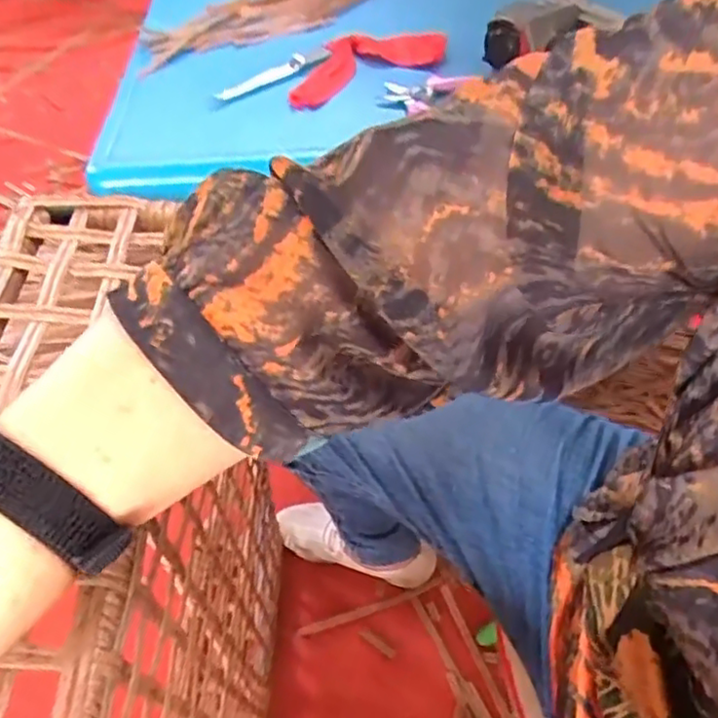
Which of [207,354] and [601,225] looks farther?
[207,354]

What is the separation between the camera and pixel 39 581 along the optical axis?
8.64 inches

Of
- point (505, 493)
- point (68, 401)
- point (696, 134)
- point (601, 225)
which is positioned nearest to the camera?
point (696, 134)

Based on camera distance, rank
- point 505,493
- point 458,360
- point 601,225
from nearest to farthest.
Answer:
point 601,225 → point 458,360 → point 505,493

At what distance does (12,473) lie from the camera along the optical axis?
21.5 cm

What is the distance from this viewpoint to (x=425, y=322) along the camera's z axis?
24.3cm

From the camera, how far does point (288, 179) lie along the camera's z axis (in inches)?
9.46

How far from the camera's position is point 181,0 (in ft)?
3.50

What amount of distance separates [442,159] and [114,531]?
0.574 ft

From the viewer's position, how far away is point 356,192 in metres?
0.24

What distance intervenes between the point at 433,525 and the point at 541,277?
350mm

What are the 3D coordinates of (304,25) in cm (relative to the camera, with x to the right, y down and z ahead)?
(-7.2, -44.2, 91.1)

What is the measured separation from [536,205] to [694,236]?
49 mm

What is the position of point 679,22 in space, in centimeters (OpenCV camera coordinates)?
(8.9, -9.3, 18.8)

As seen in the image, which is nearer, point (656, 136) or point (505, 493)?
point (656, 136)

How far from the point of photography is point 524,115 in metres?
0.21

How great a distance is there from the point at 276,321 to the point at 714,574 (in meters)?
0.18

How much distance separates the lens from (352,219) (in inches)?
9.18

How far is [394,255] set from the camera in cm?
23.3

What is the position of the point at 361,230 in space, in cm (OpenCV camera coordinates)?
(0.1, -4.4, 23.2)

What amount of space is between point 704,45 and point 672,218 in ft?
0.15

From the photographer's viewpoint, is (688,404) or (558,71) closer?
(558,71)
